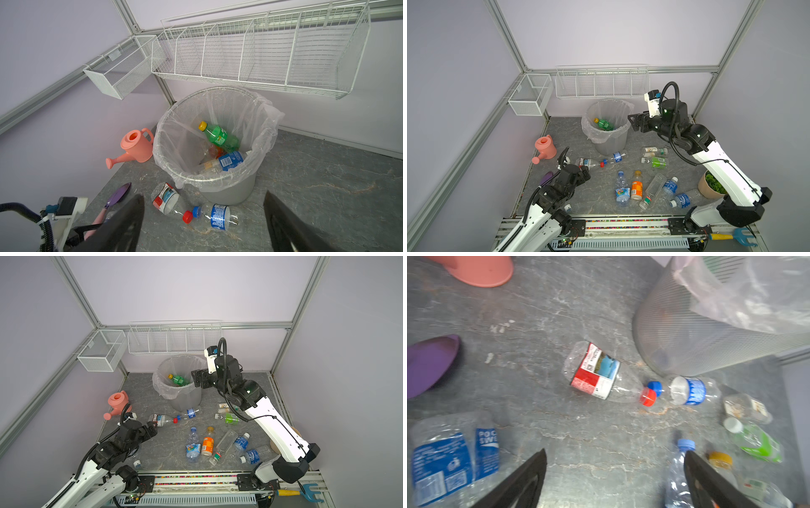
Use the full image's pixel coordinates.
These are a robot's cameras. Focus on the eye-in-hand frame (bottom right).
> What's the camera depth reading for the surface at (645, 483)? [cm]
26.0
> Distance of the blue-capped bottle seen at (688, 390) from the lens? [cm]
28.6
> What's the depth of the surface at (654, 320) in this frame? [cm]
26.7
> Judge whether the surface at (688, 446) lies more than 60 centimeters away from the camera.
No
> What's nearer the camera in this picture, the surface at (468, 466) or the surface at (488, 441)?
surface at (468, 466)
> Guess how far the surface at (443, 382) is from the lens. [cm]
19.1
